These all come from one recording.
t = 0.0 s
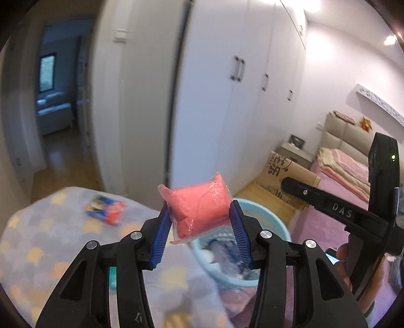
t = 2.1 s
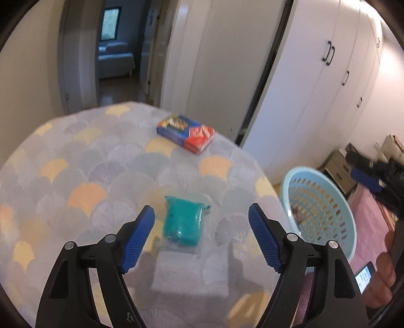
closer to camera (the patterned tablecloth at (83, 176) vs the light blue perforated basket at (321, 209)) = patterned tablecloth
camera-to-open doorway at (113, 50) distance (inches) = 106
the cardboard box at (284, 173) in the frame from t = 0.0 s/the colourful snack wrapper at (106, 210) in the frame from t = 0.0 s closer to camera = cardboard box
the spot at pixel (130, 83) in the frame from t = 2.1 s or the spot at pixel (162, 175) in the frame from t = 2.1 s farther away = spot at pixel (130, 83) in the frame from t = 2.1 s
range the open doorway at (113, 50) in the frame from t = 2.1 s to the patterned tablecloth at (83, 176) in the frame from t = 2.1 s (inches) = 177
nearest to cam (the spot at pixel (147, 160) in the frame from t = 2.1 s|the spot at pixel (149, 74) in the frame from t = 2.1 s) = spot at pixel (147, 160) in the frame from t = 2.1 s
